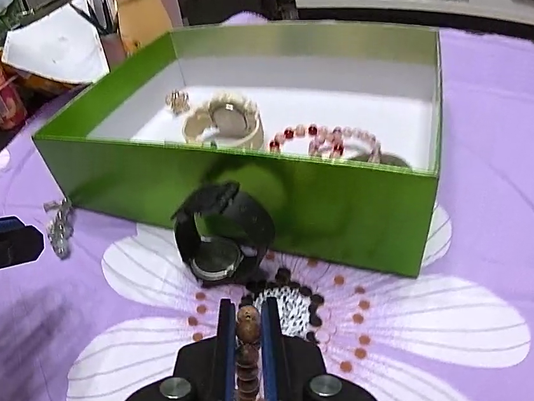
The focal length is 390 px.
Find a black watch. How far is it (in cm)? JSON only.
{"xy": [219, 260], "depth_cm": 23.3}
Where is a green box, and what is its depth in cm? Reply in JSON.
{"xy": [360, 214], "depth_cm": 18.8}
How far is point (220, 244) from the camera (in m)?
0.241
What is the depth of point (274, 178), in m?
0.193
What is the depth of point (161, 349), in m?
0.202
